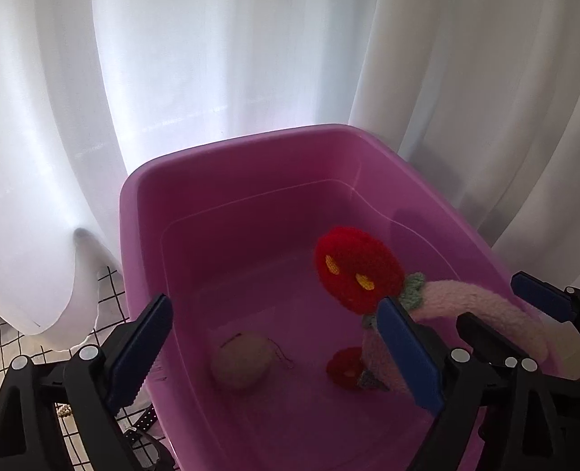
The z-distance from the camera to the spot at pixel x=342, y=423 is 250 mm.
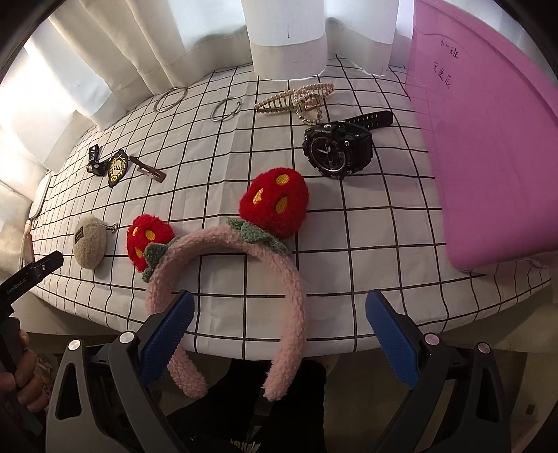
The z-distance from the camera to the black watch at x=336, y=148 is 175 mm.
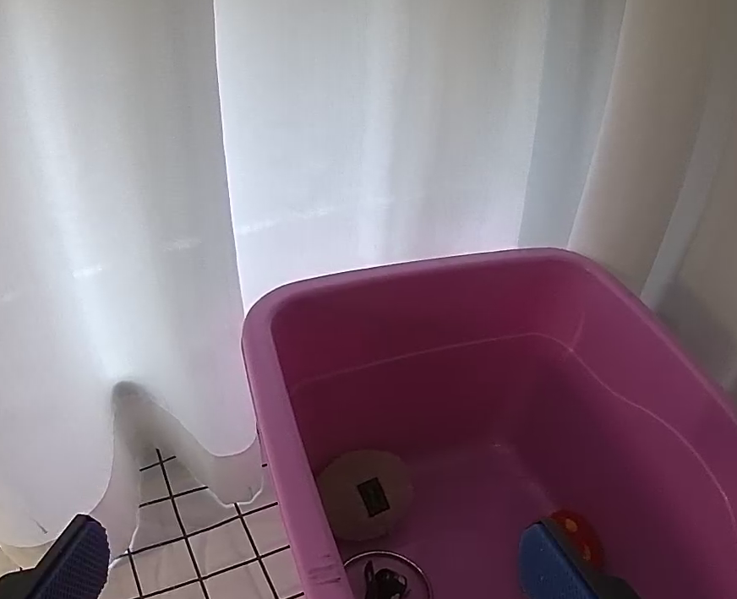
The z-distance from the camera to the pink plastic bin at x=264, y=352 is 247 mm.
